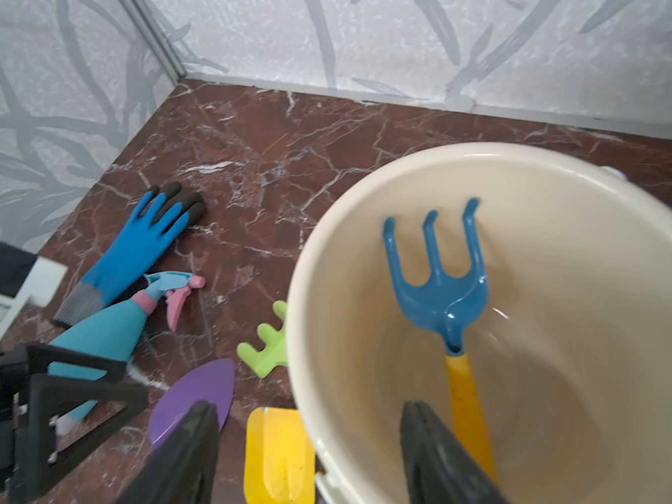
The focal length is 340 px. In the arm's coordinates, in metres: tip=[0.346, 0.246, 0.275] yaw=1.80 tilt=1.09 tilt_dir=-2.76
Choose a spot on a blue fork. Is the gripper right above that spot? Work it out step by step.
Blue fork: at (436, 283)
Where the gripper would land: (365, 442)
Error right in the image ≈ 0.058 m
Error up in the image ≈ 0.102 m
Image right, in the arm's axes = (cos(yaw), sin(yaw)) = (cos(1.80), sin(1.80)) = (-0.227, 0.974)
Image up, in the arm's axes = (-sin(yaw), cos(yaw)) = (-0.974, -0.227)
Move = error right * image right + error up * image up = 0.058 * (-0.227, 0.974) + 0.102 * (-0.974, -0.227) = (-0.113, 0.033) m
Target = tip + move = (0.346, 0.246) + (-0.113, 0.033) = (0.233, 0.279) m
Distance to move = sqrt((-0.113)^2 + 0.033^2) = 0.118 m
Lined up (within 0.02 m)? 0.118 >= 0.02, so no
